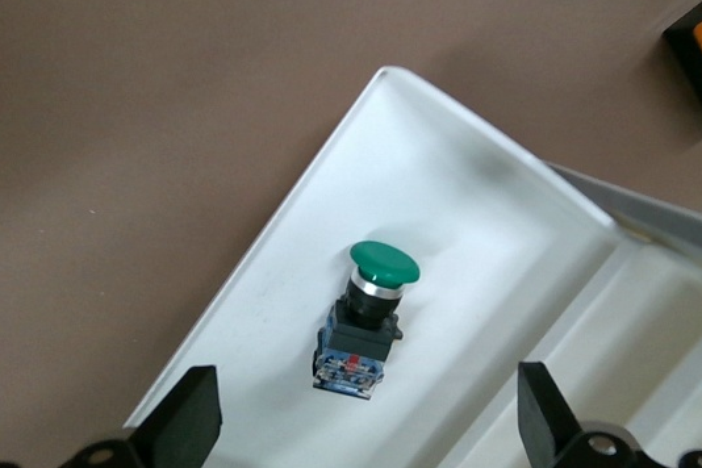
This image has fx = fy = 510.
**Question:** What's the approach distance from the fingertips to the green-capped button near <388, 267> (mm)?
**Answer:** 89 mm.

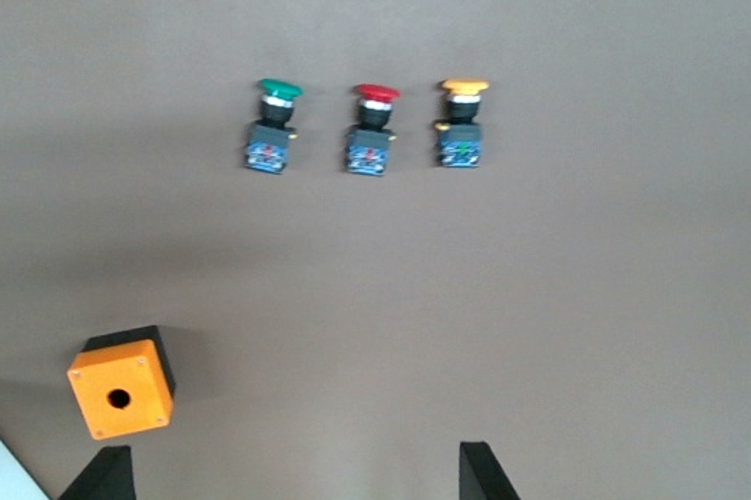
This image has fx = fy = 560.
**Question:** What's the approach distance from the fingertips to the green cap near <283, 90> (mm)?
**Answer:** 326 mm.

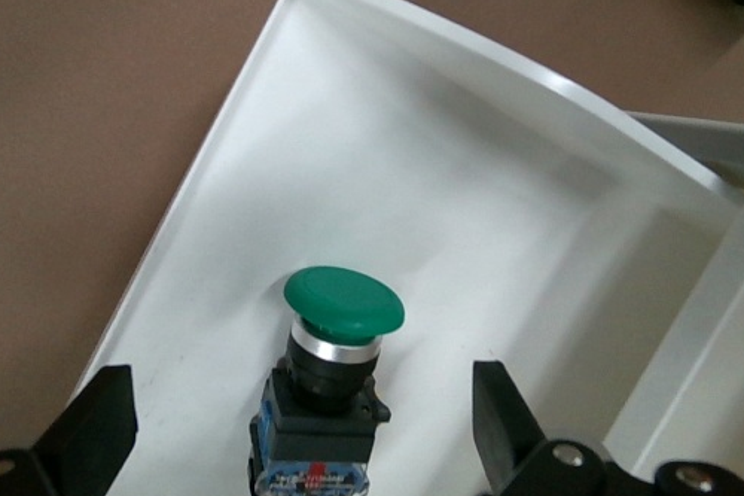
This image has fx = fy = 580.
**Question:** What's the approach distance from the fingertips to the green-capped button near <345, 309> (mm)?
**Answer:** 7 mm.

